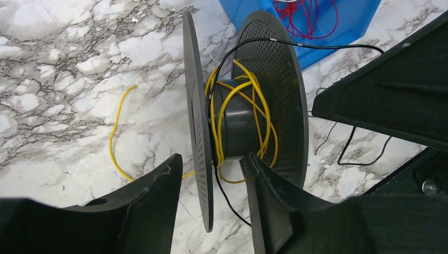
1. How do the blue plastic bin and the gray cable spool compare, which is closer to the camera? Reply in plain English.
The gray cable spool is closest.
